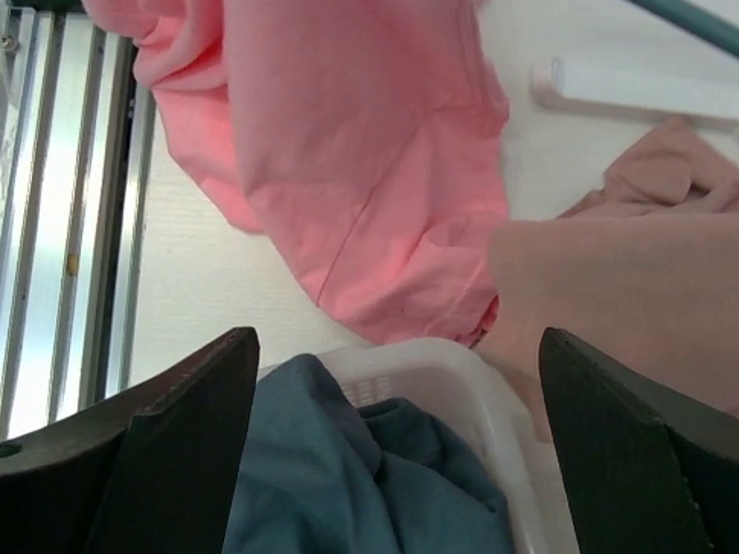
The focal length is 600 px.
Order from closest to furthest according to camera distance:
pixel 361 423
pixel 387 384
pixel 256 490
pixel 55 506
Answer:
pixel 55 506, pixel 256 490, pixel 361 423, pixel 387 384

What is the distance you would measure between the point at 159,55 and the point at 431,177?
183mm

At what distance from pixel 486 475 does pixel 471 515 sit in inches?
1.34

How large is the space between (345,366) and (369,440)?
0.125 ft

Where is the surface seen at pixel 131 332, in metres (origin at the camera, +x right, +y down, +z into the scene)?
(-0.156, 0.036, 0.401)

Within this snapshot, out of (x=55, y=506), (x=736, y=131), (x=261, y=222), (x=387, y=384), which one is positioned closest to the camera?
(x=55, y=506)

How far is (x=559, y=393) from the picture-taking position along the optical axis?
0.131 meters

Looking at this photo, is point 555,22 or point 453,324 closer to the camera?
point 453,324

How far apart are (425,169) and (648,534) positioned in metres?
0.299

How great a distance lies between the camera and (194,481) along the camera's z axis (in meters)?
0.108

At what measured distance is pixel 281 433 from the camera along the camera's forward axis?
267mm

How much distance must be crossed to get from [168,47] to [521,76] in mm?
249

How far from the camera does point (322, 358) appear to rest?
0.295 metres

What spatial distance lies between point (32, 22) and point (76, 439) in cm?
45.6

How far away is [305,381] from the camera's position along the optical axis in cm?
26.9

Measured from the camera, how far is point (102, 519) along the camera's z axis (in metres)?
0.077

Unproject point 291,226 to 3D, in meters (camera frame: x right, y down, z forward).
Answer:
(-0.044, -0.030, 0.347)

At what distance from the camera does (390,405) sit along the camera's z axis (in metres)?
0.326

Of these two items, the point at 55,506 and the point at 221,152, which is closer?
the point at 55,506

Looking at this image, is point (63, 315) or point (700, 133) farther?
point (700, 133)

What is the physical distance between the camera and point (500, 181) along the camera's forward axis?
1.344 ft

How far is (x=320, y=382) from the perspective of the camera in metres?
0.277

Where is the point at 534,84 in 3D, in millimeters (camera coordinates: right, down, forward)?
(119, -140, 422)
